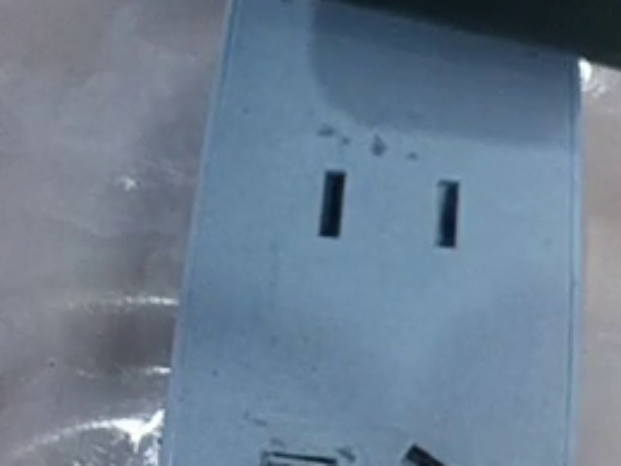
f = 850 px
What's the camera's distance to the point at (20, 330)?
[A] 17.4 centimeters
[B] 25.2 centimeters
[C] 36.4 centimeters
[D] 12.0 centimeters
[D] 12.0 centimeters

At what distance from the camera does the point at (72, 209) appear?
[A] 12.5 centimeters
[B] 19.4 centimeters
[A] 12.5 centimeters

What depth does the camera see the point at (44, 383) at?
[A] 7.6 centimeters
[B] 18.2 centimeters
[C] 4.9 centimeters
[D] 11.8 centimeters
[D] 11.8 centimeters

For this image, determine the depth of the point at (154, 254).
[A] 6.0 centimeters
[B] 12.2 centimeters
[B] 12.2 centimeters

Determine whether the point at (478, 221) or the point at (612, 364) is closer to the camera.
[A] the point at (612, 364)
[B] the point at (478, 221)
[B] the point at (478, 221)

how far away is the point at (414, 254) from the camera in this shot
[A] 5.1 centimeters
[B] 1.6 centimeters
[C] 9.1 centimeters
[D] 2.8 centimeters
[C] 9.1 centimeters

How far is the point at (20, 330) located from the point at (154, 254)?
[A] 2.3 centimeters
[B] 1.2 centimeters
[A] 2.3 centimeters

